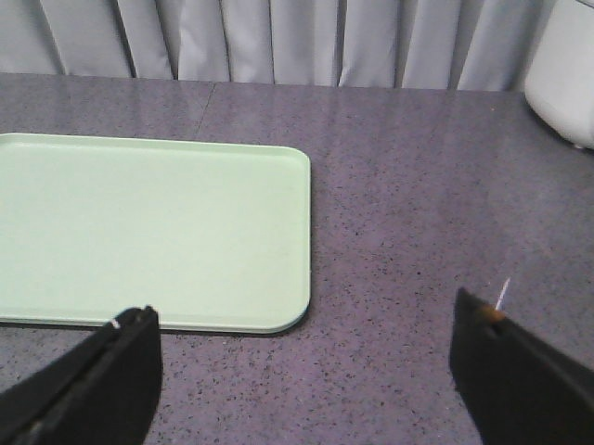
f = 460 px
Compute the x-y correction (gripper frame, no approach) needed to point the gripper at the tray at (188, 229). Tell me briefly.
Shift 4.1 in left and 3.7 in down.
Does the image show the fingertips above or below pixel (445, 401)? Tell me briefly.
The fingertips appear above pixel (445, 401) in the image.
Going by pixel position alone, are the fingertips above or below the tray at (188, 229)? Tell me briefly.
The fingertips appear below the tray at (188, 229) in the 2D image.
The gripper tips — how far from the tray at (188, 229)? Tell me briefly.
The gap is 12.8 in.
